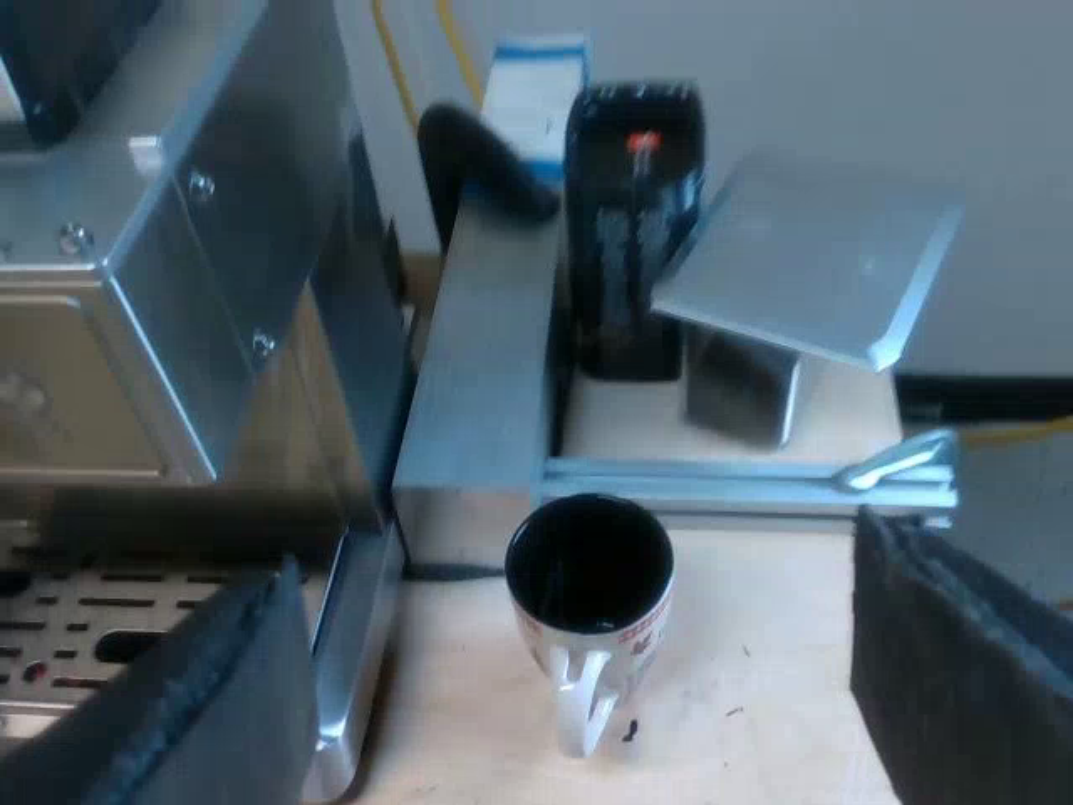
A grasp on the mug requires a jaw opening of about 7.4 cm.
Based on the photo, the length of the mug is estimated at 11.1 cm.
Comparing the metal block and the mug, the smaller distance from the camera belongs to the mug.
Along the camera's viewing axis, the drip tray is 55.0 cm out.
